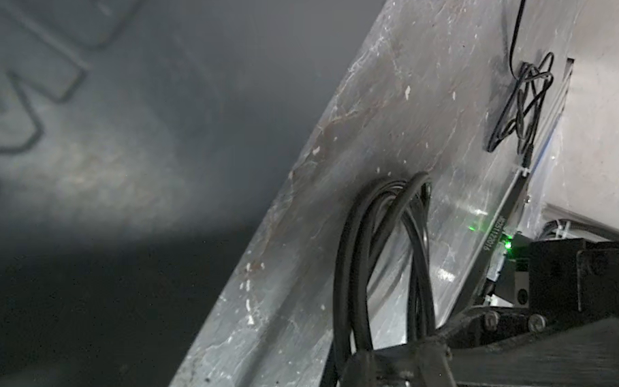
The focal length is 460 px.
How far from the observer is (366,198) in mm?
180

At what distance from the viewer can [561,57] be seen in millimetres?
479

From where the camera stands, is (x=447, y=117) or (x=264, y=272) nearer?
(x=264, y=272)

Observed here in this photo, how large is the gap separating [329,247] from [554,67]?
16.51 inches

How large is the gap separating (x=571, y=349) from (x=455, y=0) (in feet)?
0.455

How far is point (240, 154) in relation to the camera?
8.3 centimetres

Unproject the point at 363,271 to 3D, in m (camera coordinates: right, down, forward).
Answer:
(0.021, 0.025, 0.171)

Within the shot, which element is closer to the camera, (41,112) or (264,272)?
(41,112)

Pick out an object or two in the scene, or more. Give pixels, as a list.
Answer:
- black cable [382,240]

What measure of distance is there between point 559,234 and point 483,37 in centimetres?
62.8

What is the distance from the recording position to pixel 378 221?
0.640 feet

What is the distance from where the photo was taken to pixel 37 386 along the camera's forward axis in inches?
2.75

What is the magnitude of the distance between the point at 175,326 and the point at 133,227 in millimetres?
22

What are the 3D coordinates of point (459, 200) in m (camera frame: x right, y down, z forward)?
(0.103, 0.004, 0.303)

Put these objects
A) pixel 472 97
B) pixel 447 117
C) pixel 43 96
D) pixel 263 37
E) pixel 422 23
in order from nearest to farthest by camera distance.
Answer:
1. pixel 43 96
2. pixel 263 37
3. pixel 422 23
4. pixel 447 117
5. pixel 472 97

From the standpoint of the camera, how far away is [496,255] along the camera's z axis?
0.428m

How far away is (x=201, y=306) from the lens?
0.090 meters

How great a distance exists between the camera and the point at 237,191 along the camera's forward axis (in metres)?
0.086
